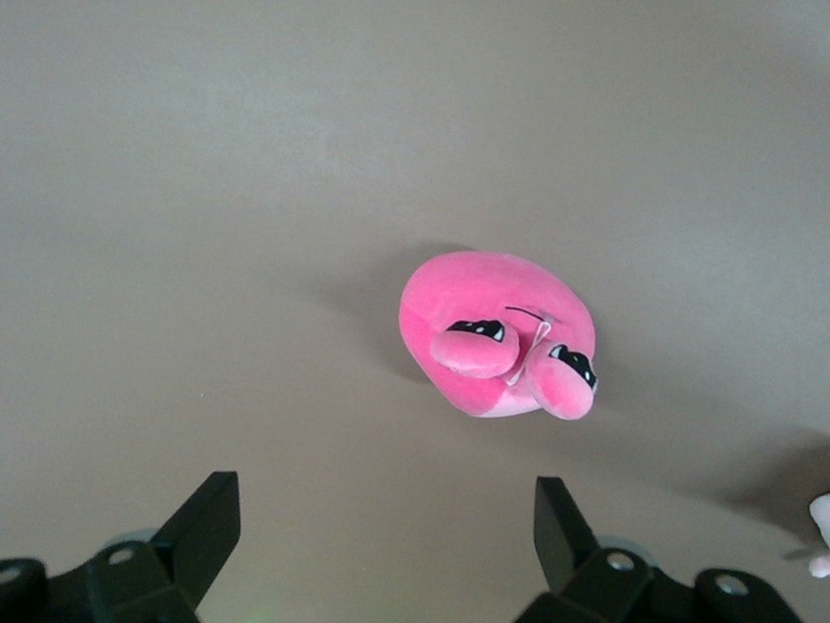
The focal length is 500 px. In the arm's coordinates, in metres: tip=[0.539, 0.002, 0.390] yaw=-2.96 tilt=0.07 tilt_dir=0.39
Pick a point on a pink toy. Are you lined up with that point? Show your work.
Pink toy: at (497, 331)
Spot straight below the gripper: (428, 358)
Error right in the image ≈ 0.053 m
Error up in the image ≈ 0.032 m
Image right, in the arm's axes = (cos(yaw), sin(yaw)) = (cos(-2.96), sin(-2.96)) = (-0.984, -0.181)
Image up, in the arm's axes = (-sin(yaw), cos(yaw)) = (0.181, -0.984)
Move = error right × image right + error up × image up = 0.053 × (-0.984, -0.181) + 0.032 × (0.181, -0.984) = (-0.046, -0.041) m
Goal = tip + move = (0.539, 0.002) + (-0.046, -0.041) = (0.493, -0.039) m
Length of the move = √((-0.046)² + (-0.041)²) = 0.062 m
Lined up (within 0.02 m)? 0.062 ≥ 0.02, so no
